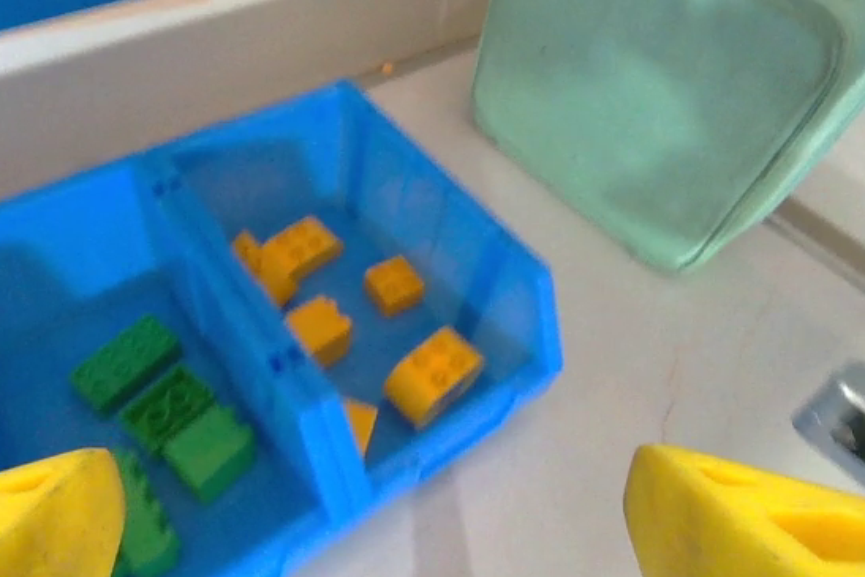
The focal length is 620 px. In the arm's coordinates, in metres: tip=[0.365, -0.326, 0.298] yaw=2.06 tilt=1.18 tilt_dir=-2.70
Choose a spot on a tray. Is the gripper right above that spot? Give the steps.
Tray: at (489, 266)
Spot straight below the gripper: below the image
Gap right in the image: about 0.090 m
Gap up in the image: about 0.206 m
Image right, in the arm's axes = (cos(yaw), sin(yaw)) = (cos(2.06), sin(2.06)) = (-0.470, 0.883)
Image up, in the arm's axes = (-sin(yaw), cos(yaw)) = (-0.883, -0.470)
Move = gap right * image right + gap up * image up = 0.090 * (-0.470, 0.883) + 0.206 * (-0.883, -0.470) = (-0.224, -0.017) m
New position = tip + move = (0.365, -0.326) + (-0.224, -0.017) = (0.141, -0.343) m
Distance to move = sqrt((-0.224)^2 + (-0.017)^2) = 0.225 m
Lined up (within 0.02 m)? 0.225 >= 0.02, so no
